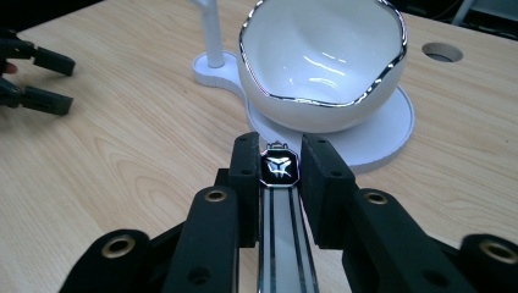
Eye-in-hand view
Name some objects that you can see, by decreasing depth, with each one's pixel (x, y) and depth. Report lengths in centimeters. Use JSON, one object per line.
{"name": "white ceramic bowl", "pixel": [318, 66], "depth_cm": 26.9}
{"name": "white plastic stand", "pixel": [372, 144], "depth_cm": 23.6}

